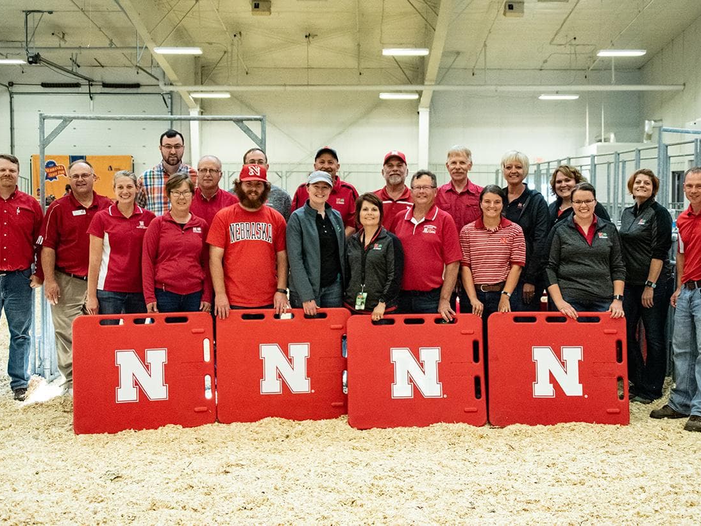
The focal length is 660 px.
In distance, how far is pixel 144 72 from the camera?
22043 millimetres

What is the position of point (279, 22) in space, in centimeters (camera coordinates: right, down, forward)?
(-197, -667, 1846)

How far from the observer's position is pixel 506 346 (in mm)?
4681

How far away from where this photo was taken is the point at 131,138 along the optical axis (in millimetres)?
22329

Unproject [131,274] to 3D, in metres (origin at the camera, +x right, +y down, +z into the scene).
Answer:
(-1.60, 0.09, 4.92)

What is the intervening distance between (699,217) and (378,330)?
7.96 ft

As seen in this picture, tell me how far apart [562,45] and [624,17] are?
257 cm

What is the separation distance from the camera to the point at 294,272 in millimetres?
4713

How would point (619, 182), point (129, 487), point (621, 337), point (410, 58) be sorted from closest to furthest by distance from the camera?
point (129, 487) → point (621, 337) → point (619, 182) → point (410, 58)

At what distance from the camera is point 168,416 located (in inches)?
184

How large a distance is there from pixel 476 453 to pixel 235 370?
179 cm

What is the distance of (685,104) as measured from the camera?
18430 millimetres

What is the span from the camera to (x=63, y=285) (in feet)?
17.8

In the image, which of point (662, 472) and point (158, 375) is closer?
point (662, 472)

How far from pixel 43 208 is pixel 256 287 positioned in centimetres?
245

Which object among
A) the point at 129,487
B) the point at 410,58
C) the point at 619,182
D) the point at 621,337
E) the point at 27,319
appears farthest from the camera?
the point at 410,58

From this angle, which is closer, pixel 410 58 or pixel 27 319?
pixel 27 319

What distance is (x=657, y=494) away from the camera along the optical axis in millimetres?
3353

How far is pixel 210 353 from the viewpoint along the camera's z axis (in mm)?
4735

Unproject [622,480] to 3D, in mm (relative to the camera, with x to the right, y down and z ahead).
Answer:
(1477, 1179, 3542)

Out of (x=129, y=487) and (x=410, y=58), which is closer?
(x=129, y=487)

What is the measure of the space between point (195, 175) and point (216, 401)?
6.52 feet

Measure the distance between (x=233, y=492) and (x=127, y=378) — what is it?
1579mm
